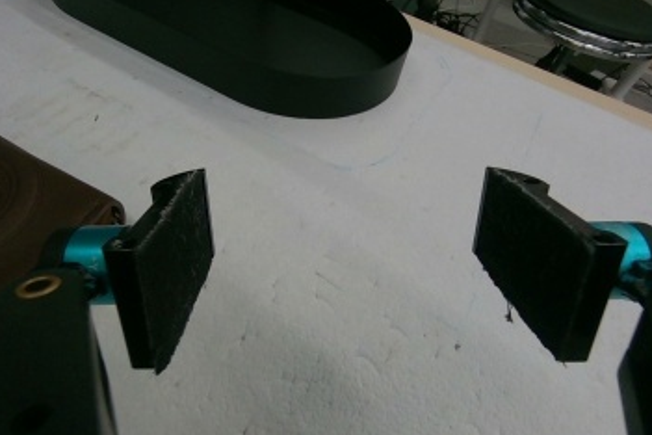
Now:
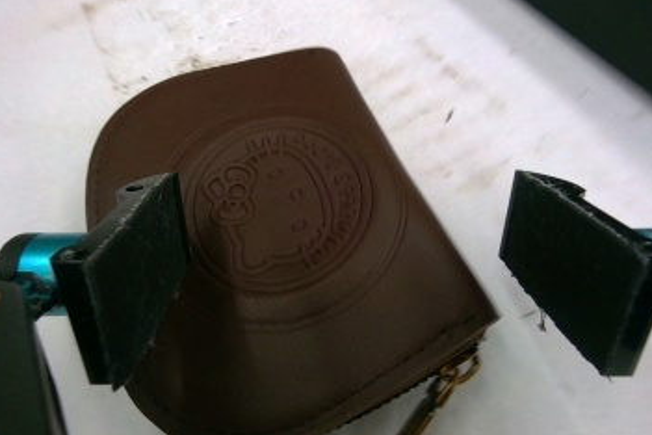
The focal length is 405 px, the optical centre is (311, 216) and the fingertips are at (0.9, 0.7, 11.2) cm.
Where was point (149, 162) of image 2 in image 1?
out of view
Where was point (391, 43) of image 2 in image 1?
[48, 85]
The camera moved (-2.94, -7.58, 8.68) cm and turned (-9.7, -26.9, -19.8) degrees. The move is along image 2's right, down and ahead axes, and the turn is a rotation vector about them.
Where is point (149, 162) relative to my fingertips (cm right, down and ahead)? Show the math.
Same point in image 1: out of view, so can't triangulate
Depth by eye: about 11.0 cm
Right of the camera = (x - centre x) * depth / focal length = (149 - 311) * 11.0 / 405 = -4.4 cm
Down from the camera = (y - centre y) * depth / focal length = (162 - 216) * 11.0 / 405 = -1.5 cm
Offset = (right, down, depth) - fingertips = (-4.4, -1.5, 11.0) - (0.9, 0.7, 11.2) = (-5.3, -2.2, -0.2) cm
Between the fingers? no
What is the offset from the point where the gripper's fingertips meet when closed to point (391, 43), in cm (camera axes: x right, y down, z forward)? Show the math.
Same point in image 1: (48, 85)
Lens distortion: small
Corrected for the turn = (48, 85) rotated by (9.7, 26.9, 19.8) degrees = (318, -17)
Disparity in x = 318 - 391 = -73 px
Pixels from centre = 318 - 311 = 7 px
Depth = (focal length * move right - pixels from centre * move ahead) / disparity = (405 * (-2.94) - 7 * 8.68) / (-73) = (-1190.7 - 60.76) / (-73) = -1251.46 / (-73) = 17.1 cm
Right of the camera = (x - centre x) * depth / focal length = (391 - 311) * 17.1 / 405 = 3.4 cm
Down from the camera = (y - centre y) * depth / focal length = (43 - 216) * 17.1 / 405 = -7.3 cm
Offset = (right, down, depth) - fingertips = (3.4, -7.3, 17.1) - (0.9, 0.7, 11.2) = (2.5, -8.0, 5.9) cm
Between the fingers? no
